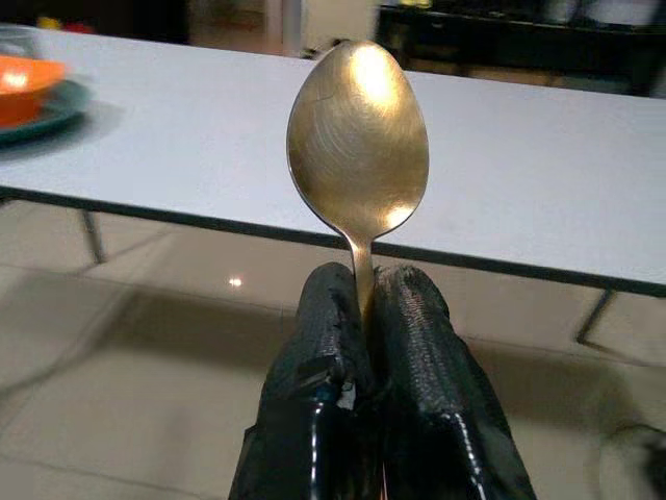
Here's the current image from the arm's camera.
**What's the camera depth reading for the spot at (41, 92)? In m, please. Return JSON.**
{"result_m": 0.468}

**Work out how far the spot at (353, 124) is from the camera's viewpoint. In m, please. Return JSON.**
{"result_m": 0.113}

**depth check: the spot at (14, 190) beyond the spot at (333, 138)? Return JSON.**
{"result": true}

**From where this photo was taken, how far away is the spot at (399, 180)? In m, please. Return JSON.**
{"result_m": 0.115}

**i need the depth for the spot at (210, 203)
In m, please. Return JSON.**
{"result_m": 0.375}

